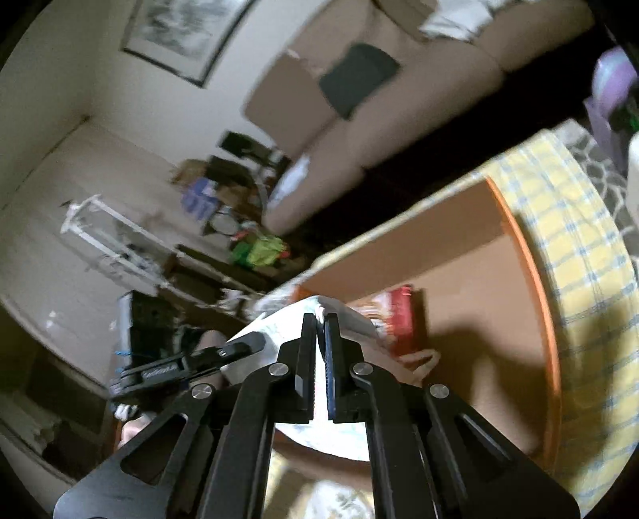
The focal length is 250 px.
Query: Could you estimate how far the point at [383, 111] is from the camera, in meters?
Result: About 0.716 meters from the camera.
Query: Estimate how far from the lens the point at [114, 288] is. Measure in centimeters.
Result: It's 134.2 centimeters away.
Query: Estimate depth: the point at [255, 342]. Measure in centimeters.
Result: Depth: 20.0 centimeters.
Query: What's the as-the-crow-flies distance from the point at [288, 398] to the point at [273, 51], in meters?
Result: roughly 1.702 meters
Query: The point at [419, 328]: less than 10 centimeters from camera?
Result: no
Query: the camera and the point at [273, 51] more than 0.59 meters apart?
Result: yes
